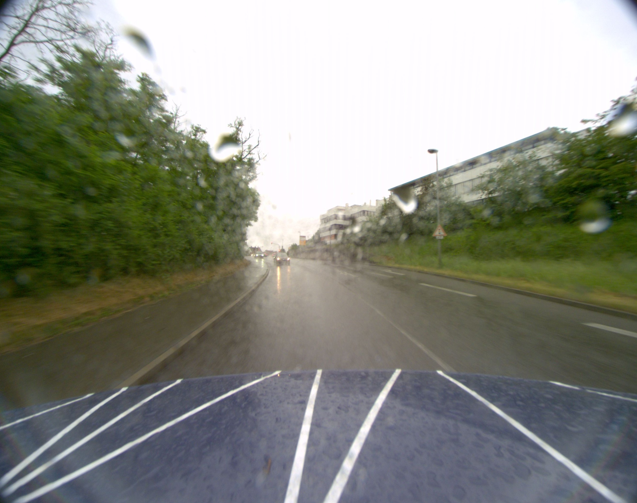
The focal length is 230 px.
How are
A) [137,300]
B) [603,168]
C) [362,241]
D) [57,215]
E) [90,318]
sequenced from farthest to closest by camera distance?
[362,241]
[603,168]
[137,300]
[57,215]
[90,318]

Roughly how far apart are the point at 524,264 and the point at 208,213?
734 inches

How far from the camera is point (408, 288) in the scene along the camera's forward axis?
384 inches

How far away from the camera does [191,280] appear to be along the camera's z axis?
402 inches

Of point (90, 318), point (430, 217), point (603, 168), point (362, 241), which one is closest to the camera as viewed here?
point (90, 318)

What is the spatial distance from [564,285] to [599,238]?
313 inches

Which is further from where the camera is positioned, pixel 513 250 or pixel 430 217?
pixel 430 217

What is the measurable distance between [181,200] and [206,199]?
3.87m

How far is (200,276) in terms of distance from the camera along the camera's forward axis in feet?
36.7

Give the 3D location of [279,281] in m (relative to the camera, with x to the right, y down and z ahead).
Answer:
(-2.20, 1.69, 13.18)

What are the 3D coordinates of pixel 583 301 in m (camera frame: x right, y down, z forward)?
(6.51, 1.22, 5.66)

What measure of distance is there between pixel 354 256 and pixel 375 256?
3656 mm

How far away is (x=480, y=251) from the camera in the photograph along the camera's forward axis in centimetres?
1421

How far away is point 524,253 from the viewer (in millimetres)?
13723

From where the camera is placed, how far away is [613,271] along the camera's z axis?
685cm

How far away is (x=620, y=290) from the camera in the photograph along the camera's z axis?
5916 millimetres

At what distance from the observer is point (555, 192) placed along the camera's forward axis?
14.8 meters

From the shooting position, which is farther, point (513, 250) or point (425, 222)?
point (425, 222)

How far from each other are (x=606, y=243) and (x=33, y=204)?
66.3ft

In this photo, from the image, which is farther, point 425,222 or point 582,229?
point 425,222

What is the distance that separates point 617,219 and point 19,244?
22989 millimetres

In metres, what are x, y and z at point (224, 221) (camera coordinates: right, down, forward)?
(-6.98, -2.25, 17.36)

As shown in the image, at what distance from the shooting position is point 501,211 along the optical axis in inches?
681
